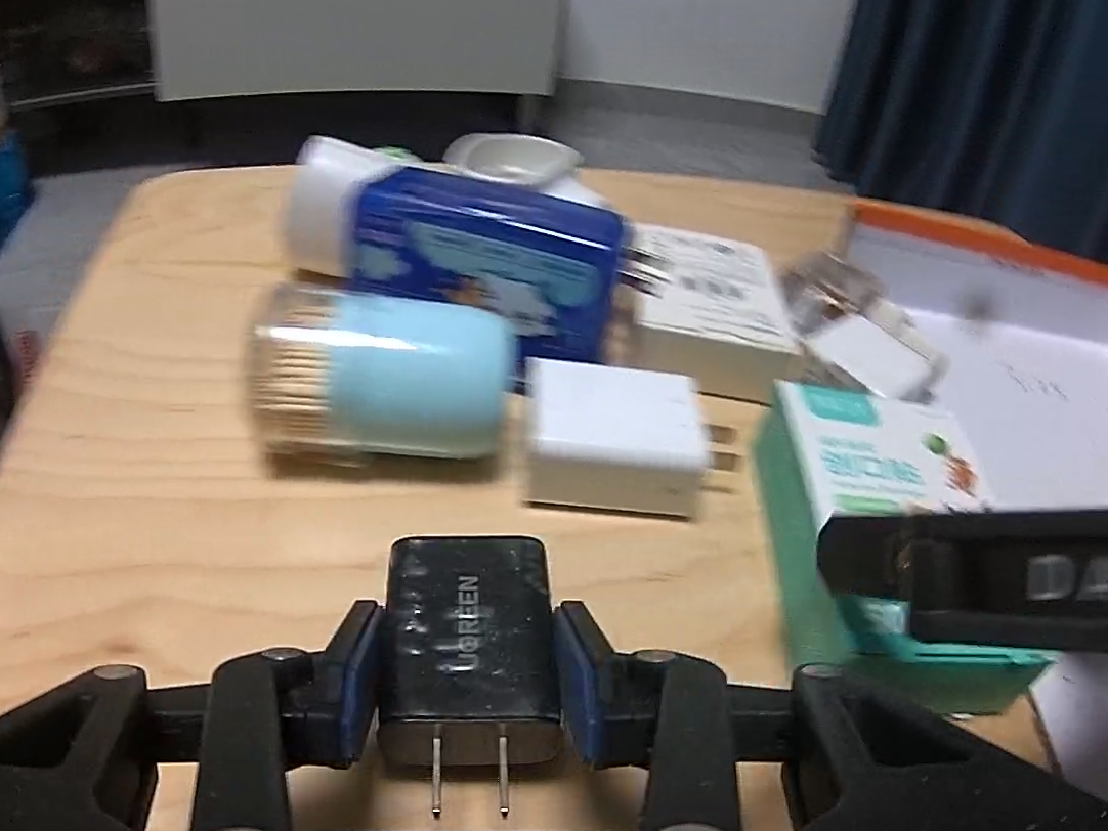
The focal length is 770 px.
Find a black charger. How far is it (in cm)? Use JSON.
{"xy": [467, 631], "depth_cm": 14.0}
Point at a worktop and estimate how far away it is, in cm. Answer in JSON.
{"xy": [185, 524], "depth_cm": 20.0}
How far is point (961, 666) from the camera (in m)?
0.149
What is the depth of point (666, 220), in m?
0.353
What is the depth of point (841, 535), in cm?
14.5
